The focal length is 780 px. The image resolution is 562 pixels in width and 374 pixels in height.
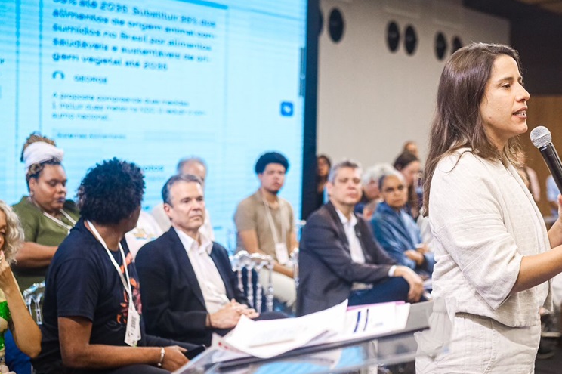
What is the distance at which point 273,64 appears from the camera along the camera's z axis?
5.24 m

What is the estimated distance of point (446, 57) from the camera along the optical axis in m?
9.76

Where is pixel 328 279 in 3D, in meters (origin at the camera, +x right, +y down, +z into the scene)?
(0.25, 0.49, 4.12)

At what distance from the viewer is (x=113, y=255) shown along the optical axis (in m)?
2.77

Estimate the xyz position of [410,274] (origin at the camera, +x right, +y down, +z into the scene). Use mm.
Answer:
(698, 472, 4171)

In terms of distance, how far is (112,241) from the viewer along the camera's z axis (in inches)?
110

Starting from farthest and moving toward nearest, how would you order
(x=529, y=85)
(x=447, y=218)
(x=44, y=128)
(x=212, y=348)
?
(x=529, y=85)
(x=44, y=128)
(x=447, y=218)
(x=212, y=348)

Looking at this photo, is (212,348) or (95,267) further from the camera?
(95,267)

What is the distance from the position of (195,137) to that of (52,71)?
1.03 m

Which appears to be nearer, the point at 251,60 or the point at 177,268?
the point at 177,268

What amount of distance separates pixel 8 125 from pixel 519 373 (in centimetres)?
283

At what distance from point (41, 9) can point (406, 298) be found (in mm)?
2414

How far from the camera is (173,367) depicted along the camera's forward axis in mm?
2836

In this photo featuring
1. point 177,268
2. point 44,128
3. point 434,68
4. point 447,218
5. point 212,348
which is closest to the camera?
point 212,348

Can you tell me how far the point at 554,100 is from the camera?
294 inches

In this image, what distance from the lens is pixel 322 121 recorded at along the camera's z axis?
7.98 m

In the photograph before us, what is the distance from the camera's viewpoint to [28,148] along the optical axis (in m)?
3.66

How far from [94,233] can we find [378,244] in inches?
89.9

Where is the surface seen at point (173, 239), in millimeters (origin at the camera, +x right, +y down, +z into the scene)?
(-463, 224, 3350)

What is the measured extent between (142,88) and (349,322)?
3.19 m

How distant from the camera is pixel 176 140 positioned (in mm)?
4564

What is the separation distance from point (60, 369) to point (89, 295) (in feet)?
1.23

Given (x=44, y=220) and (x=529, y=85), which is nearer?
(x=44, y=220)
